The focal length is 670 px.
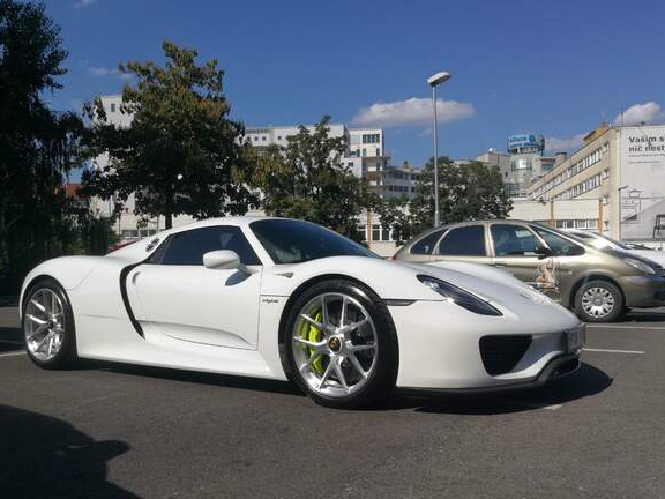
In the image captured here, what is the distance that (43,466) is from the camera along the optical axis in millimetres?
3001

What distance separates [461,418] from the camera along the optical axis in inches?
147

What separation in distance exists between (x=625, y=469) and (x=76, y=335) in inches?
163

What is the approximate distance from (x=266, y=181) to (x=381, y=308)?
25.6m

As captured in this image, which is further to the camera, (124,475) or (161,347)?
(161,347)

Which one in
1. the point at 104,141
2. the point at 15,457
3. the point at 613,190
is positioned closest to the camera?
the point at 15,457

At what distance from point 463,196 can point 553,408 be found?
1917 inches

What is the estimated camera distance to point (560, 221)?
2780 inches

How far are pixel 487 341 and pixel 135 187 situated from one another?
2599cm

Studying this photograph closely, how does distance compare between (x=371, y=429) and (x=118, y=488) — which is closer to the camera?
(x=118, y=488)

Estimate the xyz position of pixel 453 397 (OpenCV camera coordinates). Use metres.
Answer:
(0.68, 0.84, 3.76)

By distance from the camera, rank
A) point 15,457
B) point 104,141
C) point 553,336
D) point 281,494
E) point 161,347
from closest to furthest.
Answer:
1. point 281,494
2. point 15,457
3. point 553,336
4. point 161,347
5. point 104,141

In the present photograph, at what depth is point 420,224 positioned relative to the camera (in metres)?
50.4

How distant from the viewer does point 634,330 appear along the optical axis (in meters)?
8.01

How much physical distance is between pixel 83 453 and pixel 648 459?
8.55 ft

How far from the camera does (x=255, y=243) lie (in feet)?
15.5

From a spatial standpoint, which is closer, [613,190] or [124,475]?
[124,475]

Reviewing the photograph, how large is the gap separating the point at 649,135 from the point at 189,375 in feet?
225

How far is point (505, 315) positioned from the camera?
3.87 meters

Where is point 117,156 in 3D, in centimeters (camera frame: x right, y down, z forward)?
(-897, -387, 2767)

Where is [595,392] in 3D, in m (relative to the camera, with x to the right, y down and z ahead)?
(1.72, 0.93, 4.36)

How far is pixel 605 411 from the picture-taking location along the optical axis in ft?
12.6

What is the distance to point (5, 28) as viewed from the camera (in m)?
20.2
